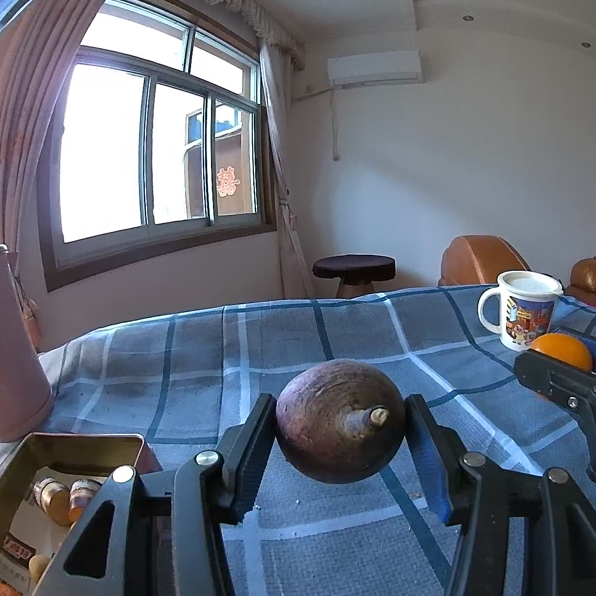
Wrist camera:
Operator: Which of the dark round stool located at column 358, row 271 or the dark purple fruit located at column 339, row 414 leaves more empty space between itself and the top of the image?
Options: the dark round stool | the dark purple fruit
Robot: the dark purple fruit
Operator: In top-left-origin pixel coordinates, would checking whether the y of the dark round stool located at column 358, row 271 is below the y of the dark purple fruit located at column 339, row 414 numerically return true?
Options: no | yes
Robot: yes
